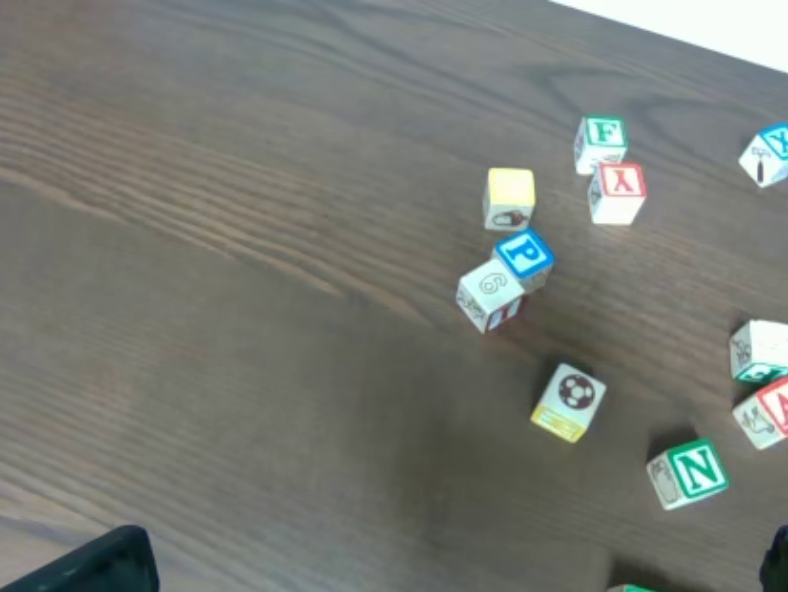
Q: If the plain-sided block at (762, 342) were shoved sideways into the pale block at (512, 182), which side of the plain-sided block at (762, 342) would take the hit, left or right, as the camera sees it? Format: JSON
A: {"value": "left"}
Q: Reading the image line by line, starting at the top like a page of text, which of the pale block at (512, 182) or the plain-sided block at (762, 342) comes later? Format: JSON
A: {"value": "the plain-sided block"}
Q: Would shifting the pale block at (512, 182) to the left, in the camera's view, reduce its clearance from the plain-sided block at (762, 342)? Format: JSON
A: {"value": "no"}
Q: If you crop this photo a little at a time from the top edge, which of the pale block at (512, 182) or the plain-sided block at (762, 342) gets cut off first? Format: JSON
A: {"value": "the pale block"}
